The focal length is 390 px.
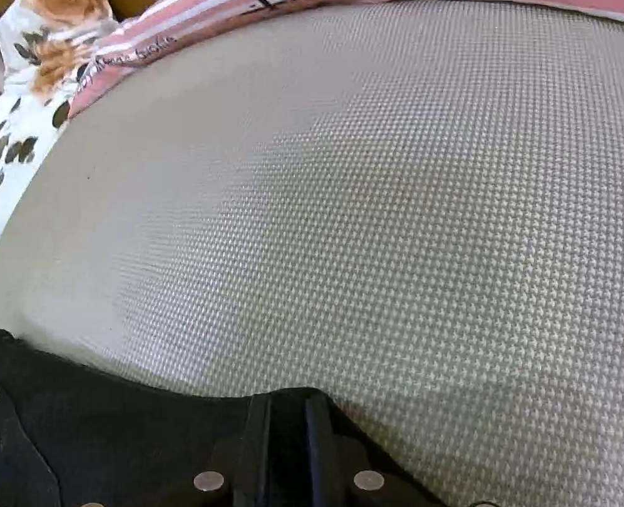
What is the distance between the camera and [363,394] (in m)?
0.11

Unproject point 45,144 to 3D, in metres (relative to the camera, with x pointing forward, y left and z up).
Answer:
(0.482, 0.408, 0.186)

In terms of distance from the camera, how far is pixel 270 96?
0.22m

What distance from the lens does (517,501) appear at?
0.08 meters

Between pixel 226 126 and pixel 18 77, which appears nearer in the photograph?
pixel 226 126

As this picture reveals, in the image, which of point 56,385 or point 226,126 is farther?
point 226,126

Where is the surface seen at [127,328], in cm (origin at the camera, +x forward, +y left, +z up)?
(18.0, 9.4, -3.7)

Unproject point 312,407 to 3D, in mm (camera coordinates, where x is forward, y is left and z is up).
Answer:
(109, 0, -46)

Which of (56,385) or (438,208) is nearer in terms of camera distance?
(438,208)

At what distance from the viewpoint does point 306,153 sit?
0.588 feet

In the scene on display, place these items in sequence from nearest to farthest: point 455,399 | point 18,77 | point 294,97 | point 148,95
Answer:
point 455,399
point 294,97
point 148,95
point 18,77

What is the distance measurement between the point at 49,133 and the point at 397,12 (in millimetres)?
547

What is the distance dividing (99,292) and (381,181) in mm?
174

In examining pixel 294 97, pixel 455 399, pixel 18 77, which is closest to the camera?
pixel 455 399

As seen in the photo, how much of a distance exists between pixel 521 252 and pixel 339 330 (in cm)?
6.7

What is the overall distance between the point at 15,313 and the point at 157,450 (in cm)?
26.4

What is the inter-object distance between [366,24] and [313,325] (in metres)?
0.19

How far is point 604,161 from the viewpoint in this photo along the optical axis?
11.2 cm

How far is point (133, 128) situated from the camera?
0.30 m

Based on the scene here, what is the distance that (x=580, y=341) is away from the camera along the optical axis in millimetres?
92

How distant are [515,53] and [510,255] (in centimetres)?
11.5

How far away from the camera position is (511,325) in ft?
0.34

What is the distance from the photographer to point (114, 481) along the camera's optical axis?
4.58 inches
